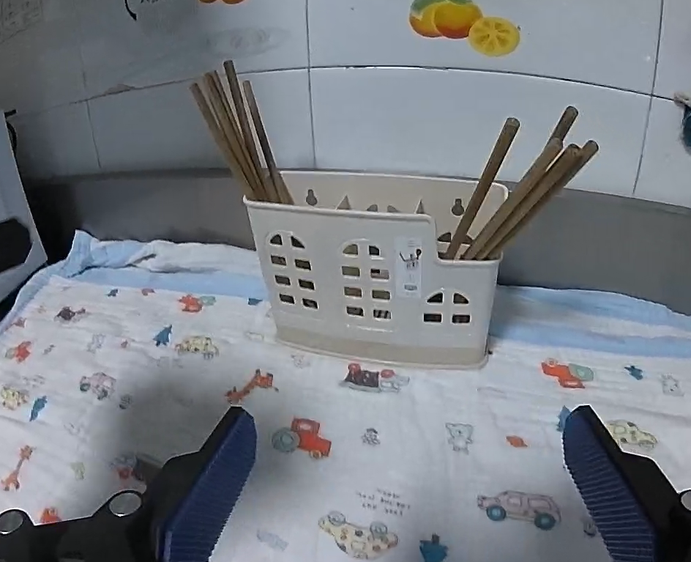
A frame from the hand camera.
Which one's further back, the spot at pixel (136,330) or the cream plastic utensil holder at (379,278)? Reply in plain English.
The spot at pixel (136,330) lies farther out.
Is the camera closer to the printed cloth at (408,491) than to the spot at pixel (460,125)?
Yes.
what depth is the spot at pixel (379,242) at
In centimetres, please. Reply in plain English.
It's about 31.4 cm away.
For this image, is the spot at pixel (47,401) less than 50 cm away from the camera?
Yes.
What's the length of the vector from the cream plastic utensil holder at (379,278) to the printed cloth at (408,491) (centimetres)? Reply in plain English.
Somewhere around 15.3 cm.
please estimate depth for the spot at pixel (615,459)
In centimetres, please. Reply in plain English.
It's about 7.7 cm away.
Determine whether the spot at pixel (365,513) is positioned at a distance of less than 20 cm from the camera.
No.
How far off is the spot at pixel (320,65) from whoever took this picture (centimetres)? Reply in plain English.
Looks like 40.7 cm.
